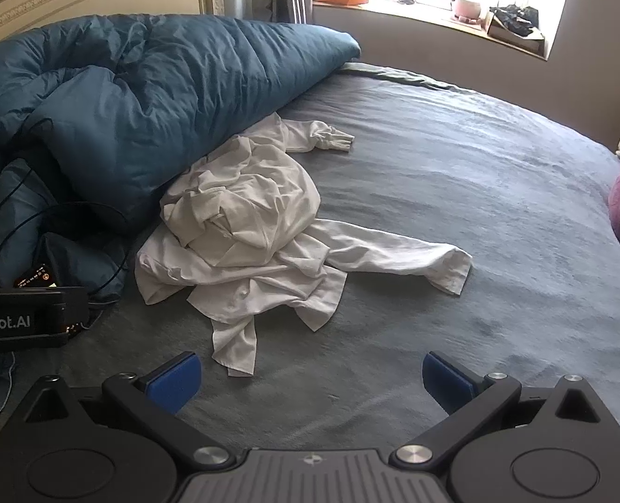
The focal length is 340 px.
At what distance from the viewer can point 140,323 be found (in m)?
0.570

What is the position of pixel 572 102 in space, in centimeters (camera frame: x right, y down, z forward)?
(137.1, -82.1, 133.7)

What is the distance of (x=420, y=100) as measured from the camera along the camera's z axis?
1040 mm

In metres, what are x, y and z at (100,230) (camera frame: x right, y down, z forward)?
(-0.437, -0.051, 0.639)

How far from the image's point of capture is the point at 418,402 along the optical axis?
1.600 ft

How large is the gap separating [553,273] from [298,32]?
103.3cm

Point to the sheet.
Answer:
(478, 213)

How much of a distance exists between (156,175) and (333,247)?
37.4 centimetres

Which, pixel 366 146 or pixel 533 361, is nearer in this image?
pixel 533 361

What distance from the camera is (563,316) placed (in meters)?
0.551

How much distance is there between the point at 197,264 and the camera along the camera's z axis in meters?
0.611

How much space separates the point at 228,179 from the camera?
28.42 inches

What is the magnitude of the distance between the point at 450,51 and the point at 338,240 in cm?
146.0

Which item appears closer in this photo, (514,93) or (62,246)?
(62,246)

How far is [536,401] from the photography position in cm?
7.1

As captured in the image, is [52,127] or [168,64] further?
[168,64]

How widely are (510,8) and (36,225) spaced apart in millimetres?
2314

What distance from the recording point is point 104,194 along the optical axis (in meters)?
0.553
